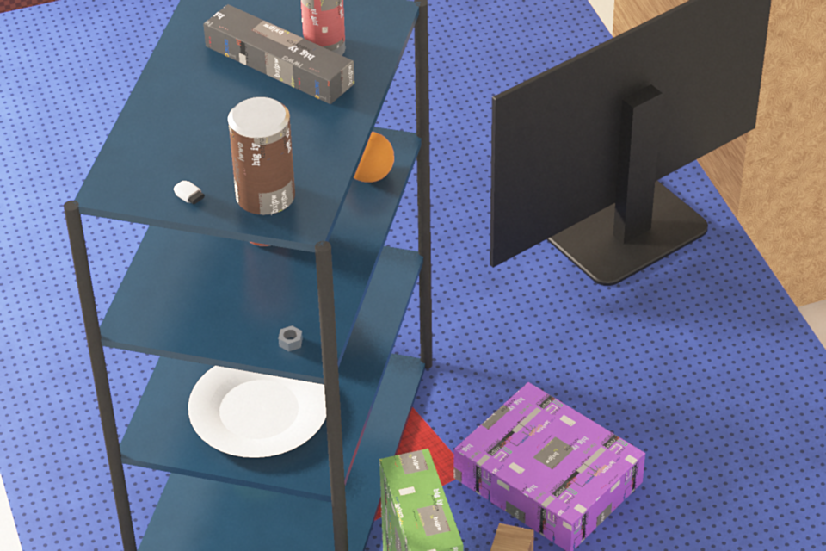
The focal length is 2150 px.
Prompt: what depth is the nut located at [288, 334] at
(in m)
Response: About 2.6 m

Prompt: The point at [396, 236] to the can located at [261, 156], how far in m?
Response: About 1.0 m

Prompt: Which is closer to where the photo was taken from, the point at [361, 485] or the can located at [261, 156]?
Response: The can located at [261, 156]

Prompt: From the camera, how far is the monitor located at [623, 138] in m?
Response: About 3.2 m

Prompt: How far into the scene is the plate located at [255, 411], counting from the camera in m?
Response: About 2.8 m

